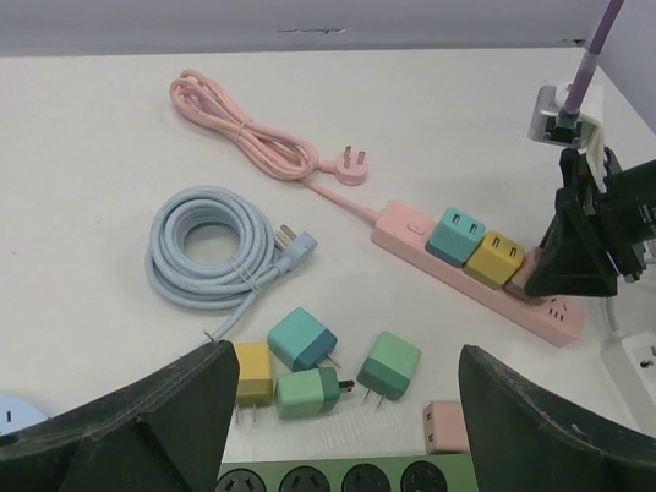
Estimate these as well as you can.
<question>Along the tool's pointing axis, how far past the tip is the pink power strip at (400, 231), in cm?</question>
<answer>around 26.5cm</answer>
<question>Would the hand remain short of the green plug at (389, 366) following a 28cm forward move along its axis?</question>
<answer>no</answer>
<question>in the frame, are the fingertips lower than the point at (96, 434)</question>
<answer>no</answer>
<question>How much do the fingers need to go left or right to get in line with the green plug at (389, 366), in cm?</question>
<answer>2.6cm right</answer>
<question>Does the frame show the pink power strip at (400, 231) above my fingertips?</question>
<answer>yes</answer>
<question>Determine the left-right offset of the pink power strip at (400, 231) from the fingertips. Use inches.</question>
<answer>1.6in right</answer>
